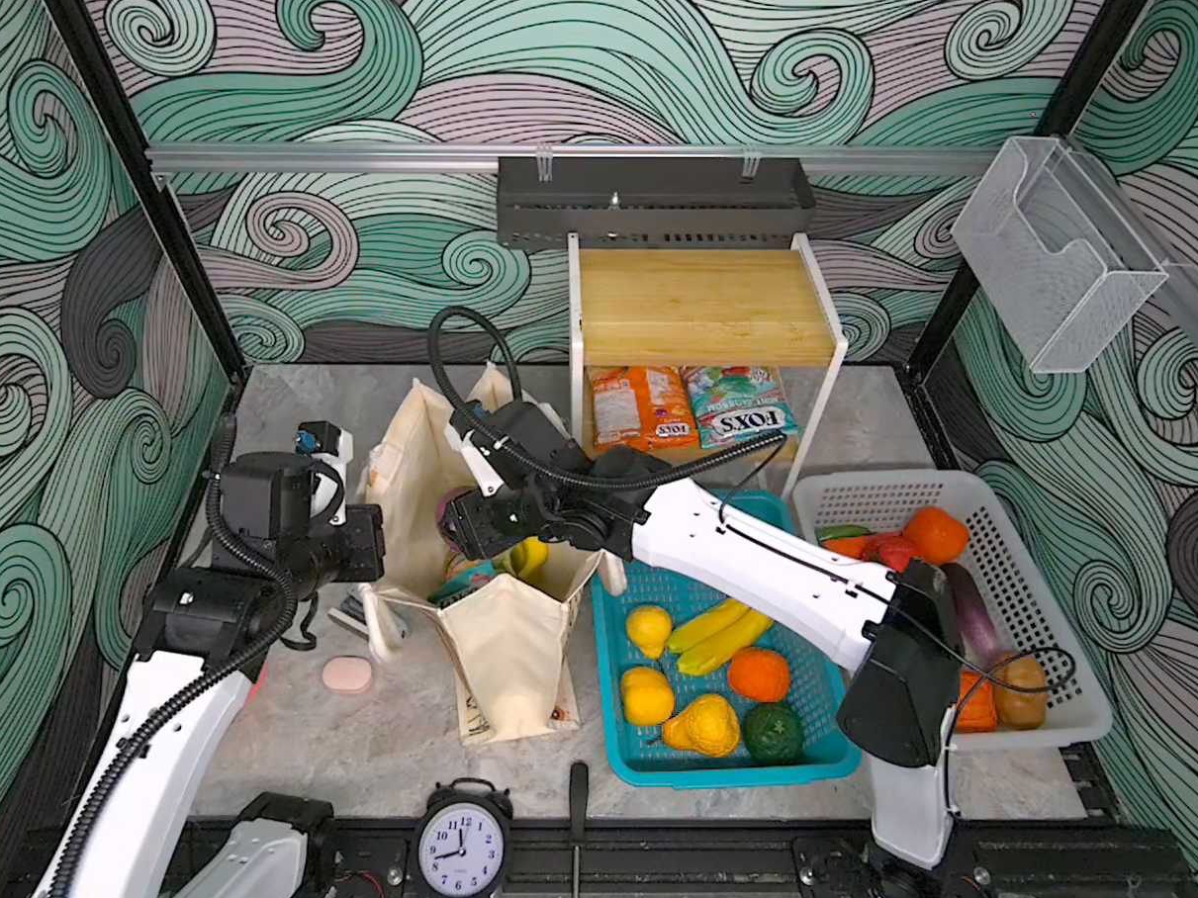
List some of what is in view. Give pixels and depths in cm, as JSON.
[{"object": "yellow pear front", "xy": [709, 725], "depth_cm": 79.4}, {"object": "white grey stapler", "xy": [349, 611], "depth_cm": 92.4}, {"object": "pink round sponge", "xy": [338, 674], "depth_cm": 87.5}, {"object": "green avocado", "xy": [772, 735], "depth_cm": 79.0}, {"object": "yellow orange bottom", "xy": [647, 698], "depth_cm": 82.0}, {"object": "black alarm clock", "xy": [462, 841], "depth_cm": 74.8}]
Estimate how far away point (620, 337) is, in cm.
80.8
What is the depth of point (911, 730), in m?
0.473
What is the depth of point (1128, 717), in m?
0.841
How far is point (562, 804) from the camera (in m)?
0.796
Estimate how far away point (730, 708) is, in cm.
82.0
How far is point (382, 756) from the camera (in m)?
0.833
